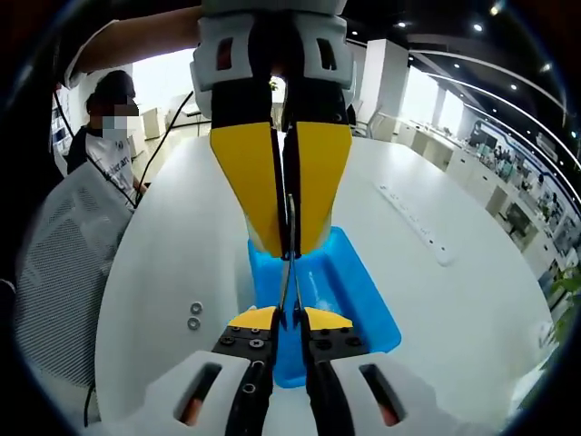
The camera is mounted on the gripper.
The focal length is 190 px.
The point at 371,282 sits 185 millimeters from the camera.
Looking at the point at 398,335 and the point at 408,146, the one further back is the point at 408,146.
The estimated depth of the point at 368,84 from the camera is 3098 millimeters.
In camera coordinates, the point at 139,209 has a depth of 312 millimeters.
